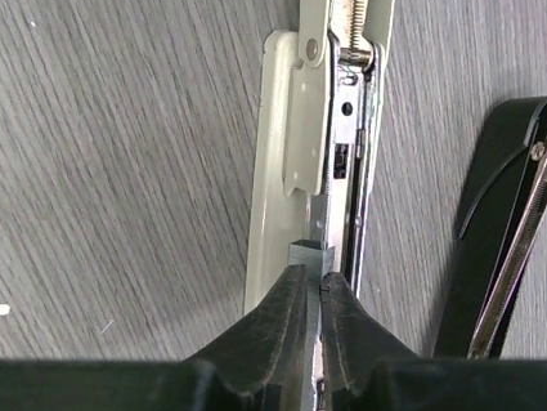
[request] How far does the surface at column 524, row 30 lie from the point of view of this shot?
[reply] About 20.6 centimeters.
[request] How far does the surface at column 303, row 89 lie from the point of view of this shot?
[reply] About 15.0 centimeters.
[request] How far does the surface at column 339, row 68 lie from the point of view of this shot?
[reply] About 14.6 centimeters.
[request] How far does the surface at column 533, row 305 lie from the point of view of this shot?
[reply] About 25.4 centimeters.
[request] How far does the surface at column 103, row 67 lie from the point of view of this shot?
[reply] About 14.4 centimeters.
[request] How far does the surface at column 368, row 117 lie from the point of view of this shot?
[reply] About 15.2 centimeters.
